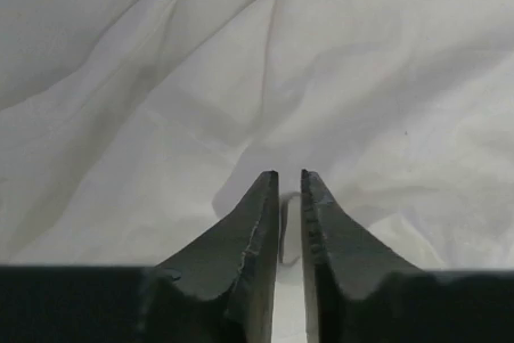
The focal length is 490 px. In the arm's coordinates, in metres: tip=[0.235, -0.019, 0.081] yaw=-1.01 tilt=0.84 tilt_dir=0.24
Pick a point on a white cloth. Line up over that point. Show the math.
White cloth: pixel (400, 15)
Going straight down, the gripper lands at: (240, 158)
Offset right in the picture ≈ 0.072 m
Offset up in the picture ≈ 0.062 m
Picture right, in the arm's axes = (cos(yaw), sin(yaw)) = (cos(-1.01), sin(-1.01)) = (0.532, -0.847)
Picture up, in the arm's axes = (-sin(yaw), cos(yaw)) = (0.847, 0.532)
Move = offset right × picture right + offset up × picture up = 0.072 × (0.532, -0.847) + 0.062 × (0.847, 0.532) = (0.091, -0.028) m
Target = tip + move = (0.235, -0.019) + (0.091, -0.028) = (0.326, -0.047) m
Distance to move = √(0.091² + (-0.028)²) = 0.095 m
Already lined up (within 0.02 m)? 0.095 ≥ 0.02, so no
